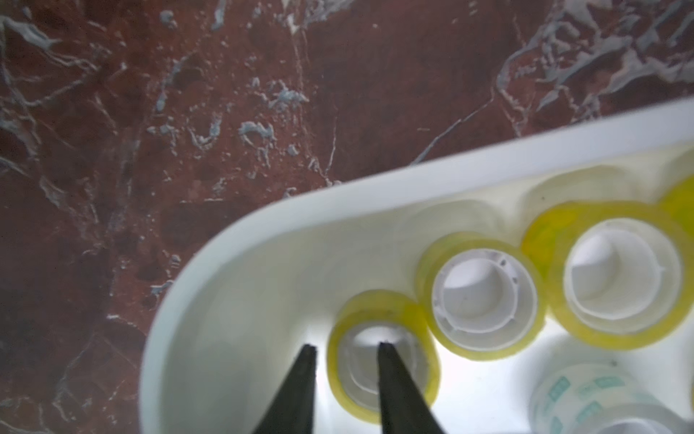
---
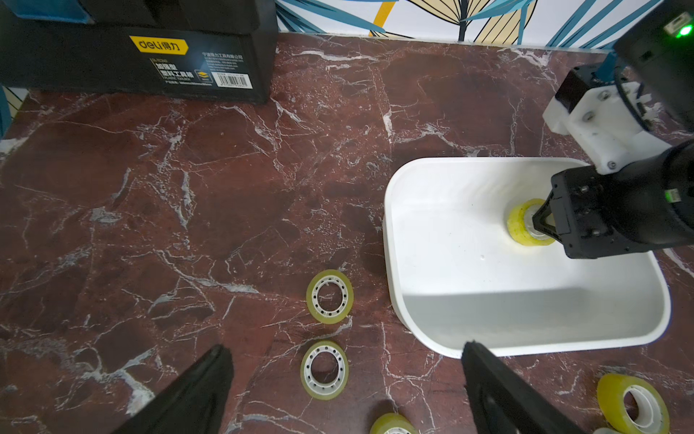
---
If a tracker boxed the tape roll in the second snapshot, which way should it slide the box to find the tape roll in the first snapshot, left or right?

Right

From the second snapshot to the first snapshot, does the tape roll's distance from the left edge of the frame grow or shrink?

Grow

